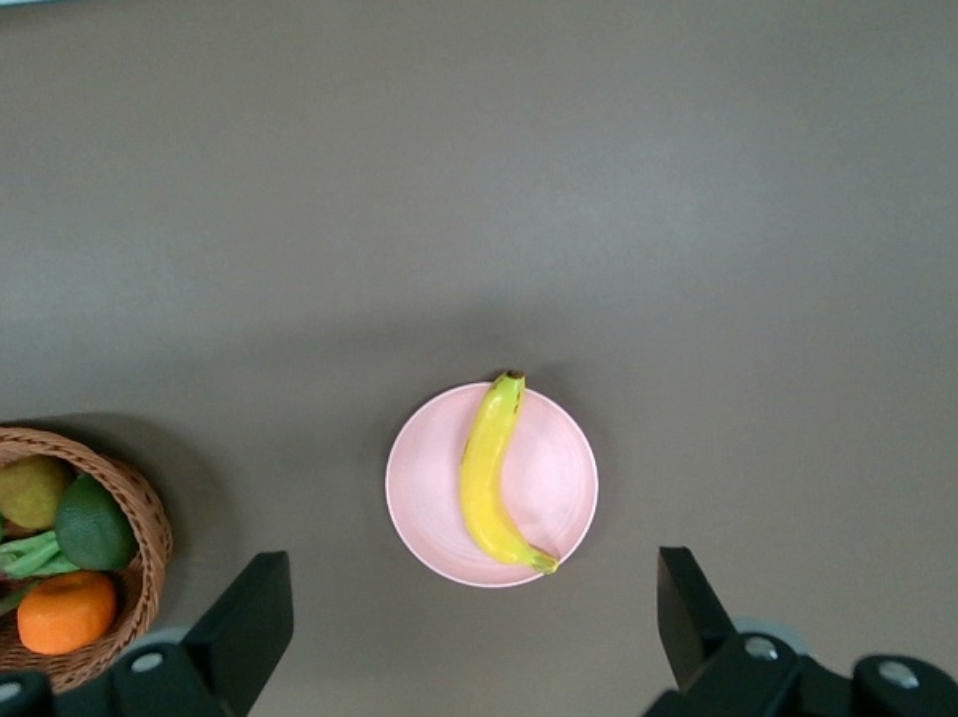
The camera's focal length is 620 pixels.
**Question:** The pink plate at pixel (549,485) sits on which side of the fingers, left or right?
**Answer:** right

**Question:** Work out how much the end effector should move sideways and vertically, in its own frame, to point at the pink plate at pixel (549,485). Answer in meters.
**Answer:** 0.047 right / 0.132 down

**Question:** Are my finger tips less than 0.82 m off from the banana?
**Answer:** Yes.

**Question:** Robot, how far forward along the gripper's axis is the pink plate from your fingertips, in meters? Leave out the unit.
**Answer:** 0.414

